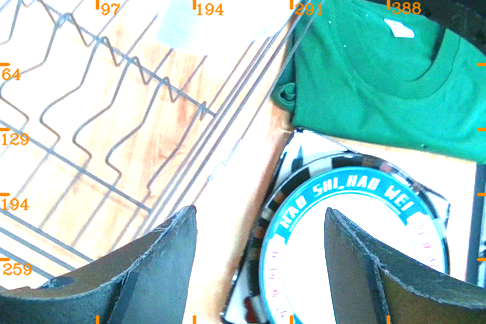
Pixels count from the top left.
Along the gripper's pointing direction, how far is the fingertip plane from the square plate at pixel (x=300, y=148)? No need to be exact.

18 cm

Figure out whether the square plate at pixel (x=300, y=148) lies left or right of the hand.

right

